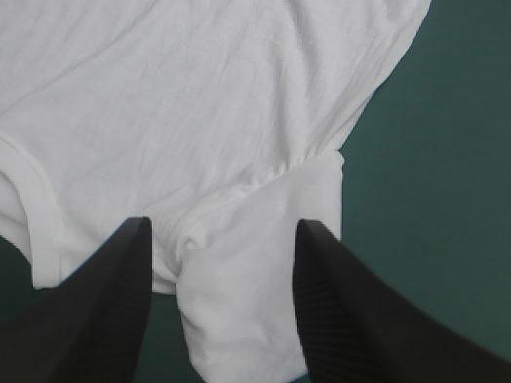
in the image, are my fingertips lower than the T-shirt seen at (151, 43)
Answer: Yes
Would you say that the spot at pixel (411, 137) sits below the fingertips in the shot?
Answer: No
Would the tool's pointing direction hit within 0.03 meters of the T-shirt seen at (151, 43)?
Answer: No
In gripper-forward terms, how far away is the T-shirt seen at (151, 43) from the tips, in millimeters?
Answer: 282 millimeters
